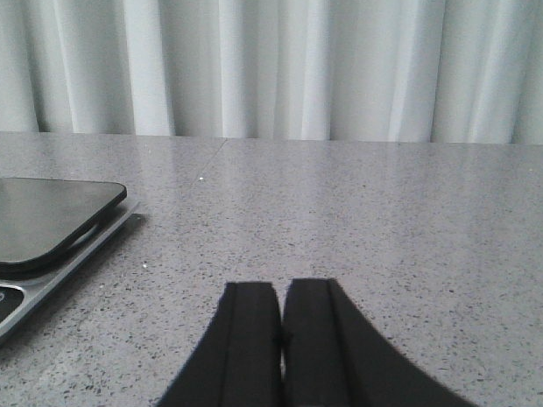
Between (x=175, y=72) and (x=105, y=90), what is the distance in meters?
0.125

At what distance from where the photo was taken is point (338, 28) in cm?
65.5

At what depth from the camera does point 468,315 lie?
0.926 ft

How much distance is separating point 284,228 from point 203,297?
4.81 inches

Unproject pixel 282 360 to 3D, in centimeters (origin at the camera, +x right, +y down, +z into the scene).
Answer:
(0.2, 3.1, 8.6)

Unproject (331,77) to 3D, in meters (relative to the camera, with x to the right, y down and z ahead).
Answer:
(0.095, -0.199, 0.678)

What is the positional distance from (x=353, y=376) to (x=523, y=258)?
338 mm

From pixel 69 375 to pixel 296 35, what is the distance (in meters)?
0.573

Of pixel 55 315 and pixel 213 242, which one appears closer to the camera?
pixel 55 315

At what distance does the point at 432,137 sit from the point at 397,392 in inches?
27.75

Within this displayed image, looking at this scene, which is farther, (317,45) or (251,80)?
(251,80)

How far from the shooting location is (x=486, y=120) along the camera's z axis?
67.7cm

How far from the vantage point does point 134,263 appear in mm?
337

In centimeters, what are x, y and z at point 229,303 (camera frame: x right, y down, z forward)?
(-0.9, 2.2, 9.5)

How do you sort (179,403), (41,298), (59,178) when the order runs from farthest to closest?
(59,178) > (41,298) > (179,403)

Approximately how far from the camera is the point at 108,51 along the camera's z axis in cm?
71.2

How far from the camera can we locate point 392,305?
0.291m

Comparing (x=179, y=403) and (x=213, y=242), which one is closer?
(x=179, y=403)

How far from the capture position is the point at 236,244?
0.367m

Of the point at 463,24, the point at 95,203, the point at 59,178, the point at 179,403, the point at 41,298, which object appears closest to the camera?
the point at 179,403

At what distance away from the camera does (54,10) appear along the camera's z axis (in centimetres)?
67.7

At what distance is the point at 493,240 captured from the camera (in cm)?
38.0

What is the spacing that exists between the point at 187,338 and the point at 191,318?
1.9 centimetres
